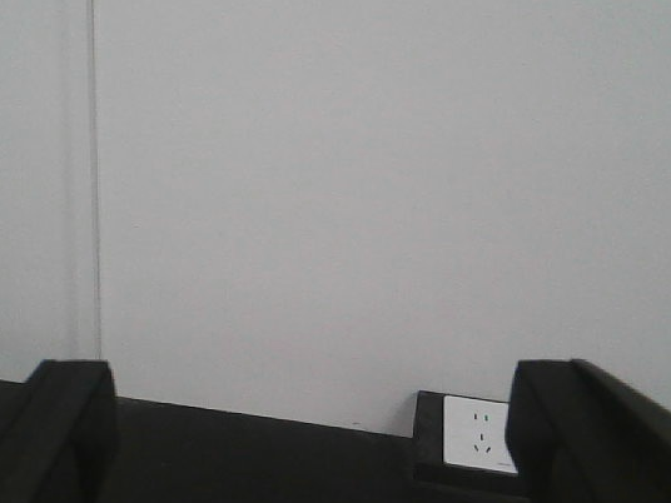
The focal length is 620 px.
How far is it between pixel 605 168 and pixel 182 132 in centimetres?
49.1

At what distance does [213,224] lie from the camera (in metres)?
0.77

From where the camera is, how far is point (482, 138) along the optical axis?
27.93 inches

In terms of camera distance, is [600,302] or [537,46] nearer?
[537,46]

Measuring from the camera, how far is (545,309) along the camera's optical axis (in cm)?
74.7

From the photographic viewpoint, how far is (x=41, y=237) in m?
0.80

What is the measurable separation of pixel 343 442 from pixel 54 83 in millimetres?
573

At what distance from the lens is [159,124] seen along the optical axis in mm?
747

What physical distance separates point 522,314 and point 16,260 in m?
0.65

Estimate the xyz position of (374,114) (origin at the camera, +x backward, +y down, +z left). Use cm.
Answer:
(-71.6, -15.9, -4.6)

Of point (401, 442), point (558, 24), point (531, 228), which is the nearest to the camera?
point (558, 24)

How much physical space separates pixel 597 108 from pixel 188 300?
538mm

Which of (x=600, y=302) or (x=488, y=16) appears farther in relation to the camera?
(x=600, y=302)

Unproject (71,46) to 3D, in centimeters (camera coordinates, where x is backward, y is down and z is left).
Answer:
(-73.5, -24.7, 31.8)

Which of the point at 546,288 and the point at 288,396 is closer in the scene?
the point at 546,288

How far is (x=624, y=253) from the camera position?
28.36 inches

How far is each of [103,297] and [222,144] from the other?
0.868 ft

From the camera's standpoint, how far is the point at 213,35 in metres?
0.71

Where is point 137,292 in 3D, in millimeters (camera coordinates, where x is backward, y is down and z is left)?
(-806, 54, 261)

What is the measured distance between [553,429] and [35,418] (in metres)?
0.08

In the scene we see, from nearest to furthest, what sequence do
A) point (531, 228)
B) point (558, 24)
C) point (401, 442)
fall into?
point (558, 24)
point (531, 228)
point (401, 442)

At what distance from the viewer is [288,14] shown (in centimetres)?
70.1

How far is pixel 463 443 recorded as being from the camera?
2.381ft
